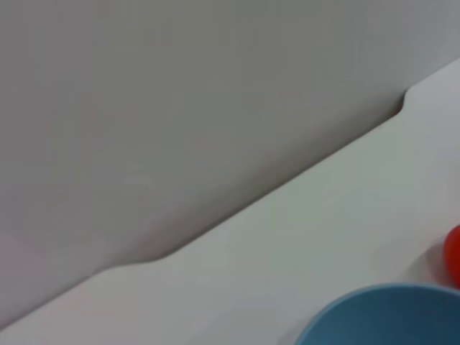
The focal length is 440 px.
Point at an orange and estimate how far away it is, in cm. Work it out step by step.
Pixel: (454, 256)
Opposite edges: (451, 230), (451, 281)
Span in pixels = 281 - 230 = 51 px
Real span: about 3.9 cm
Depth = focal length * real span / span in pixels = 440 * 3.9 / 51 = 33.6 cm
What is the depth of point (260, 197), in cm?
45.9
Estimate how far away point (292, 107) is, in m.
0.41
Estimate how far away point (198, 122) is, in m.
0.35
